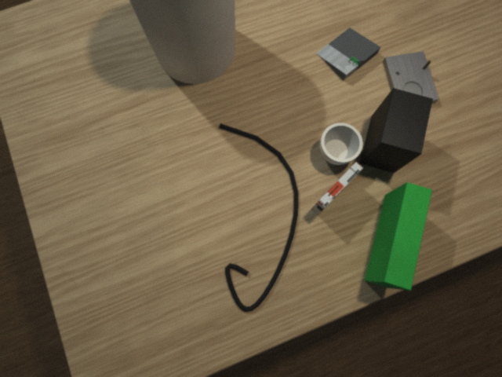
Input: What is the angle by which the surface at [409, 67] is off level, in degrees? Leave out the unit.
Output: 0
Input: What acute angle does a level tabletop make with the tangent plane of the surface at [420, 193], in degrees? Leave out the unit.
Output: 0
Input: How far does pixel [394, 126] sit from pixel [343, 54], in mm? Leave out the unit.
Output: 174
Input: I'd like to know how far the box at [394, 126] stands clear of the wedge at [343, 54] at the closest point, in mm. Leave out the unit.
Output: 70
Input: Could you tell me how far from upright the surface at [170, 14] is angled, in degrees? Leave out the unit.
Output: 0
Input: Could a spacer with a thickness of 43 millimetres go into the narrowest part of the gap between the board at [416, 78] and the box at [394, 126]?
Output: no
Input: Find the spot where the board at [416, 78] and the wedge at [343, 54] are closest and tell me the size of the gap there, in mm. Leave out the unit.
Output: 15
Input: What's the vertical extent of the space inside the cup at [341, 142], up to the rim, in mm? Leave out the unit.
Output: 35
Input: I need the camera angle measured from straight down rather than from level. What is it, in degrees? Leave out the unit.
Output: 13
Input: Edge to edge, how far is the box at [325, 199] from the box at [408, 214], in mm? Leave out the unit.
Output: 52
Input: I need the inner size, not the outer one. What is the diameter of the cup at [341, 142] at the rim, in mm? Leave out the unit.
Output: 48
